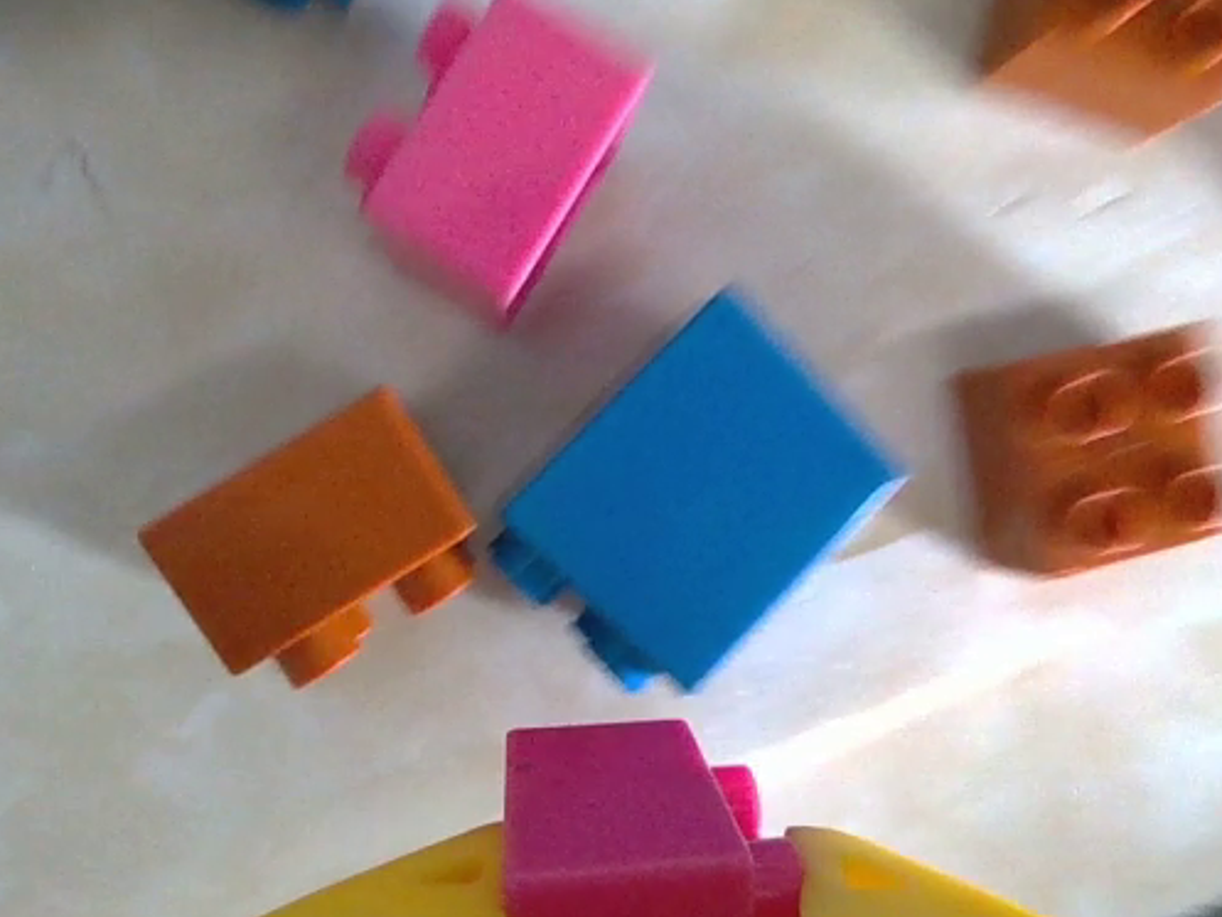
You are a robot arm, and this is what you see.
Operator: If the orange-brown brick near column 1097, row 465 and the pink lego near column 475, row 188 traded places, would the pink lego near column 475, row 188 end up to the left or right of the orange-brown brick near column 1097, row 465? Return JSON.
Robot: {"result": "right"}
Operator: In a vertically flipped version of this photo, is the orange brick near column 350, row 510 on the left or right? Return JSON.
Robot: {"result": "left"}
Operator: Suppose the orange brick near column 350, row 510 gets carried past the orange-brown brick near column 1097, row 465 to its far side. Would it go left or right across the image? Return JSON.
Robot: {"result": "right"}
